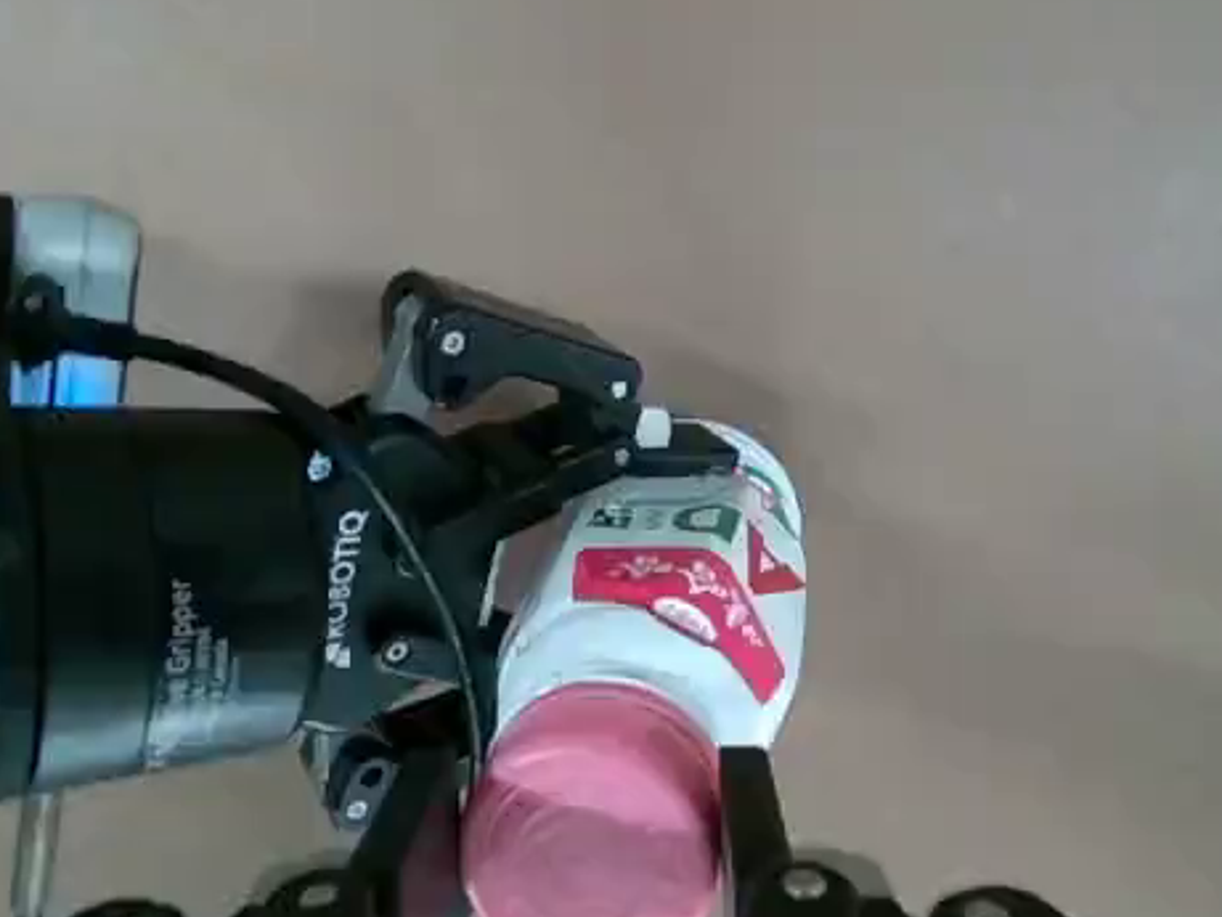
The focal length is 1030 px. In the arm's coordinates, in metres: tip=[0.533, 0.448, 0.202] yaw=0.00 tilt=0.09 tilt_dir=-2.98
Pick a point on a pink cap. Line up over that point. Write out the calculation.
Pink cap: at (589, 836)
Going straight down, the gripper lands at: (594, 788)
Error right in the picture ≈ 0.000 m
Error up in the picture ≈ -0.004 m
Picture right, in the arm's axes = (cos(yaw), sin(yaw)) = (cos(0.00), sin(0.00)) = (1.000, 0.000)
Picture up, in the arm's axes = (-sin(yaw), cos(yaw)) = (0.000, 1.000)
Move = error right · picture right + error up · picture up = 0.000 · (1.000, 0.000) + (-0.004) · (0.000, 1.000) = (0.000, -0.004) m
New position = tip + move = (0.533, 0.448) + (0.000, -0.004) = (0.533, 0.444) m
Distance to move = √(0.000² + (-0.004)²) = 0.004 m
Lined up already (within 0.02 m)? 0.004 < 0.02, so yes
